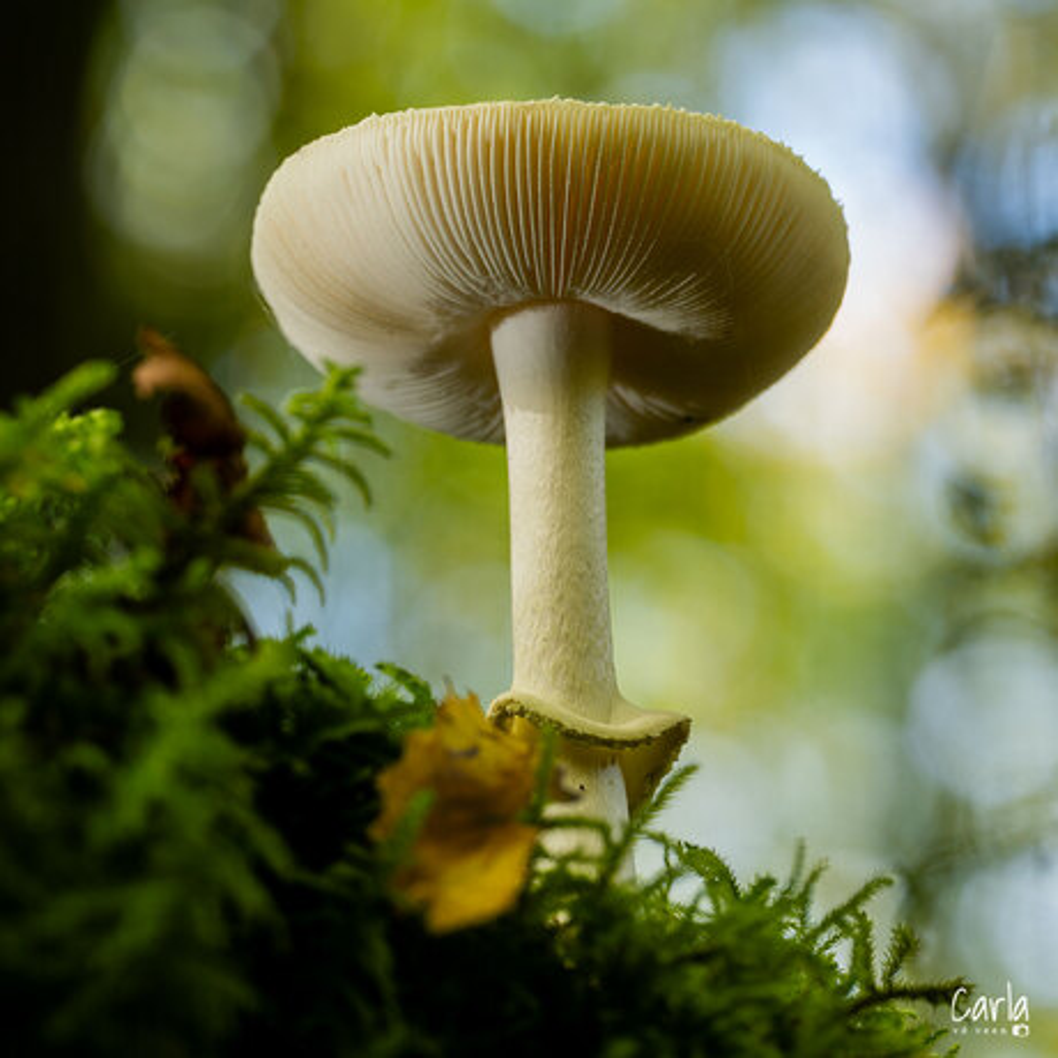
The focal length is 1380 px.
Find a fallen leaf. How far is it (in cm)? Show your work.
Location: (463, 815)
Endpoints: (461, 928), (465, 698)
Apparent span = sqrt((465 - 461)^2 + (928 - 698)^2) = 230 px
Actual span ≈ 2.6 cm
Distance from the camera = focal length * actual span / apparent span = 1380 * 2.6 / 230 = 15.6 cm
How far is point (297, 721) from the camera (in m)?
0.16
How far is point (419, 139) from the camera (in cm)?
21.9
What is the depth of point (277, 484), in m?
0.16
